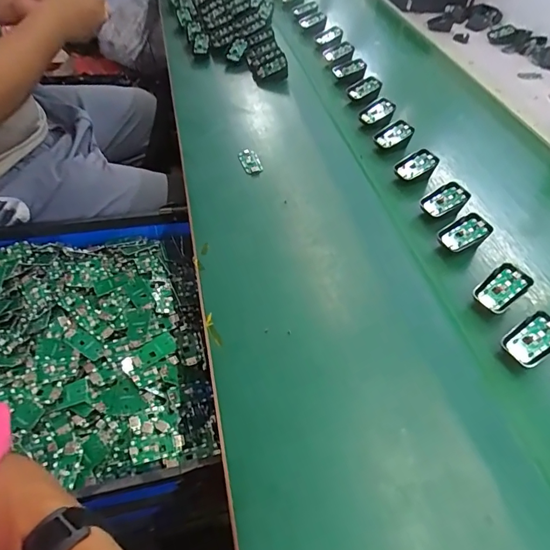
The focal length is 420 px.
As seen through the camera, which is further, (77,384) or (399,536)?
(77,384)

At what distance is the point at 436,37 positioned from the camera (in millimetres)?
1230

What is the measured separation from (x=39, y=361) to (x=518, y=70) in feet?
4.12

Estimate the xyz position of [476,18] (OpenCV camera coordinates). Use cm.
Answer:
(61.5, -78.5, 126.8)

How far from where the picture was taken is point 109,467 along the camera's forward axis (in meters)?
0.49

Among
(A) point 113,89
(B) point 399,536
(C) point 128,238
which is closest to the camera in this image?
(B) point 399,536

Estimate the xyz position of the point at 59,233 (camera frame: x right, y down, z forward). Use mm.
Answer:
(-355, -68, 684)

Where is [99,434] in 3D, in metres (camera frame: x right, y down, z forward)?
(-0.216, 0.196, 0.511)

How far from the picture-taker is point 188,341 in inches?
23.60

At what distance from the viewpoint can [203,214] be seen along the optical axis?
63.4cm

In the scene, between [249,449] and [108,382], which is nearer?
[249,449]

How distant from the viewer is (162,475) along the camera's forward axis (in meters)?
0.45

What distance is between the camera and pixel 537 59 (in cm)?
111.7

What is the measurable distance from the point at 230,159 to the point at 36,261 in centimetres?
35.6

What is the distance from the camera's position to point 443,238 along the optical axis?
0.60m

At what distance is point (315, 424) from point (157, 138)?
0.84m

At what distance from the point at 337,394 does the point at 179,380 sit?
0.733 feet

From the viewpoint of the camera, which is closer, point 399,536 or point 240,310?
point 399,536

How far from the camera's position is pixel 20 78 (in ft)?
2.08

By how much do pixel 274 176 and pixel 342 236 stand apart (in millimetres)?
175

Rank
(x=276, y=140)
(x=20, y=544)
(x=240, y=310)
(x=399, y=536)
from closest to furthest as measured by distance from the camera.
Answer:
(x=20, y=544) < (x=399, y=536) < (x=240, y=310) < (x=276, y=140)

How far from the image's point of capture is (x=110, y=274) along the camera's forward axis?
2.195 feet

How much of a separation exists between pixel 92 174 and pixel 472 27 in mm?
1180
